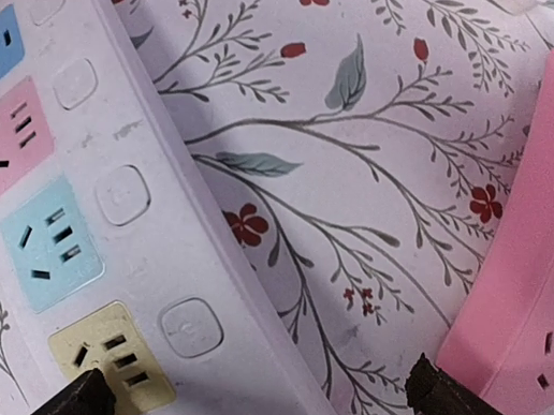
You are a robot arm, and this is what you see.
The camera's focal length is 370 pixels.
Estimate the distance between the camera and the surface at (469, 150).

12.1 cm, roughly.

Which one is more in the foreground, the surface at (180, 353) or the surface at (408, 107)?

Pretty sure it's the surface at (180, 353).

How far is the surface at (156, 181) located from the surface at (408, 107)?

Just about 9.0 cm.

